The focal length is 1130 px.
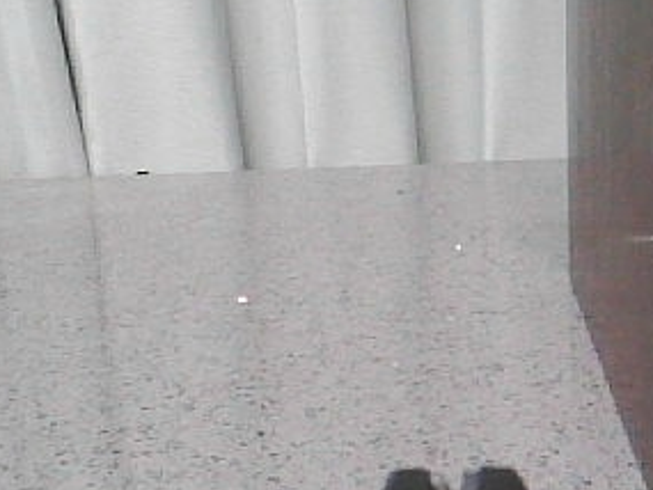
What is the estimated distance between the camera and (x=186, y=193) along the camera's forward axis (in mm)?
742

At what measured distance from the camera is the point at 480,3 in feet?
2.435

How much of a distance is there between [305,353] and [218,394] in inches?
1.81

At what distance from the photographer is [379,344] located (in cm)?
47.7

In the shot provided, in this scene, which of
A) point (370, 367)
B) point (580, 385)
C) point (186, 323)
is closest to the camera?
point (580, 385)

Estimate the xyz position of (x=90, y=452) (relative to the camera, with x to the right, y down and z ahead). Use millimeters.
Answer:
(-81, 72, 406)

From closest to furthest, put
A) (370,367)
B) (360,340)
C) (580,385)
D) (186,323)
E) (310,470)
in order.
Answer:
(310,470), (580,385), (370,367), (360,340), (186,323)

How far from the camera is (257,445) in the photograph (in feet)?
1.307

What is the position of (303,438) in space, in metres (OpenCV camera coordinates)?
(-0.008, 0.068, 0.401)

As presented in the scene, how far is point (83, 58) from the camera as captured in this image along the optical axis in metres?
0.778

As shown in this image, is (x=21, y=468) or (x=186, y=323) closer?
(x=21, y=468)

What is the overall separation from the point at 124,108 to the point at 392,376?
40.6 centimetres

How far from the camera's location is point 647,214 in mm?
321

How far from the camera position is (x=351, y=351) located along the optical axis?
1.547 feet

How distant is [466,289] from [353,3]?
279 millimetres

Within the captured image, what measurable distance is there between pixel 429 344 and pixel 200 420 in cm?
10.4

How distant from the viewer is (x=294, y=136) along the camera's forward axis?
2.592 feet

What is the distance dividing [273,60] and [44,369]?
0.350m

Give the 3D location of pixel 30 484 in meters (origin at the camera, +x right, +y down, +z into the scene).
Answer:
(-0.096, 0.079, 0.388)

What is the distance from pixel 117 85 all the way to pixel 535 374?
441mm

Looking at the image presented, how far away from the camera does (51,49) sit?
78.3 centimetres

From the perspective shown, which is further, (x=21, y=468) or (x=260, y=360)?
(x=260, y=360)

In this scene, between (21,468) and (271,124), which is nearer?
(21,468)
